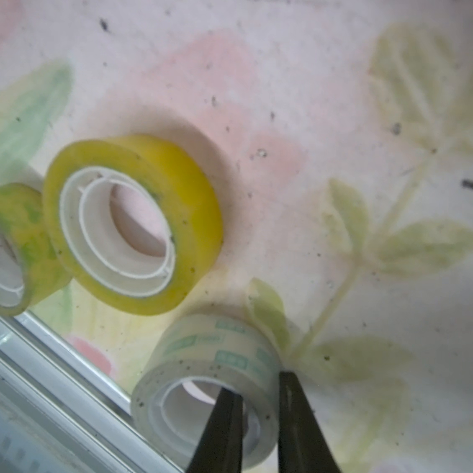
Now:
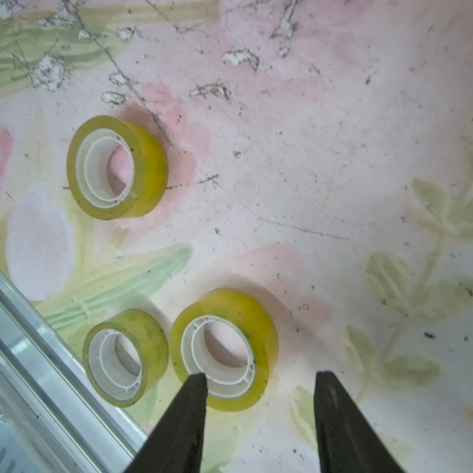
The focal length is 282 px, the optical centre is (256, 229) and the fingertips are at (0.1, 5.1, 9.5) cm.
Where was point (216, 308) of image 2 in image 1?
[103, 154]
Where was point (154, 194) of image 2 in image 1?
out of view
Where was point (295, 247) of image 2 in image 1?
[240, 38]
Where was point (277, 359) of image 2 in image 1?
[222, 242]
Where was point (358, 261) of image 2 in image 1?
[356, 52]
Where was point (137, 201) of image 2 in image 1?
out of view
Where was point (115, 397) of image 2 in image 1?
[0, 303]
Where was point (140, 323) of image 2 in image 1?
[15, 200]
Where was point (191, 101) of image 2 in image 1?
out of view
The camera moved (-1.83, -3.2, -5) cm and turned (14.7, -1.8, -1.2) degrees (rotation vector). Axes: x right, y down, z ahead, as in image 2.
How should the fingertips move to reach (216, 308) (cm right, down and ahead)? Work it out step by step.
Same point in image 1: (103, 154)
Lens distortion: small
Without the rotation = (103, 154) rotated by (-14.7, 1.8, 1.2) degrees = (120, 226)
Shift in x = 120 - 216 = -96 px
Pixels from centre = 120 - 256 = -136 px
Depth = (focal length * move right - pixels from centre * move ahead) / shift = (282 * (-1.83) - (-136) * (-5)) / (-96) = (-516.06 - 680) / (-96) = -1196.06 / (-96) = 12.5 cm
Right of the camera ≈ -1.8 cm
Down from the camera ≈ 3.3 cm
From the fingertips = (right, down, depth) - fingertips = (-1.8, 3.3, 12.5) - (0.1, 5.1, 9.5) = (-1.9, -1.8, 3.0) cm
Is that point where the fingertips would close? no
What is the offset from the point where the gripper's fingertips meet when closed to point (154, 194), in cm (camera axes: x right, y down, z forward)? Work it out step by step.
Same point in image 1: out of view, so can't triangulate
Estimated depth ≈ 14.0 cm
Right of the camera = (x - centre x) * depth / focal length = (154 - 256) * 14.0 / 282 = -5.1 cm
Down from the camera = (y - centre y) * depth / focal length = (194 - 229) * 14.0 / 282 = -1.7 cm
From the fingertips = (right, down, depth) - fingertips = (-5.1, -1.7, 14.0) - (0.1, 5.1, 9.5) = (-5.2, -6.8, 4.5) cm
Is that point where the fingertips would close? no
